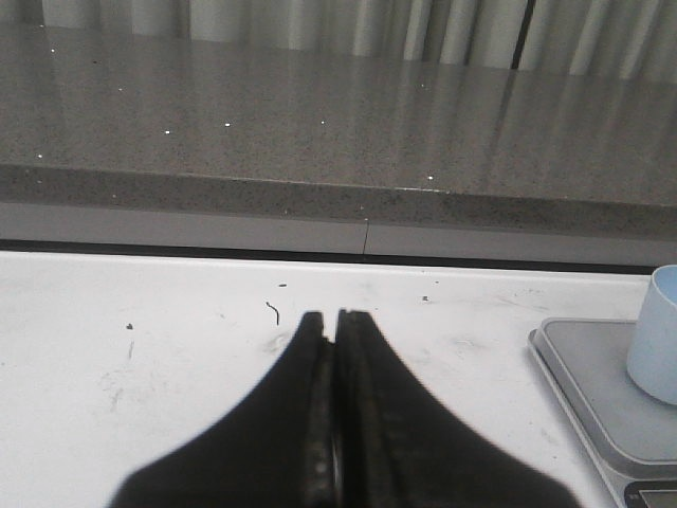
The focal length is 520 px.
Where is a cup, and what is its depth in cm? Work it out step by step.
Location: (652, 357)
Edge pixels: (652, 275), (652, 395)
Apparent size = 395 - 275 = 120 px
Physical size ~ 9.0 cm
Depth = focal length * physical size / apparent size = 520 * 9.0 / 120 = 39.0 cm
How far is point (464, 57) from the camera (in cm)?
110.7
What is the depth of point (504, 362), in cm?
45.9
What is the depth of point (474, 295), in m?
0.542
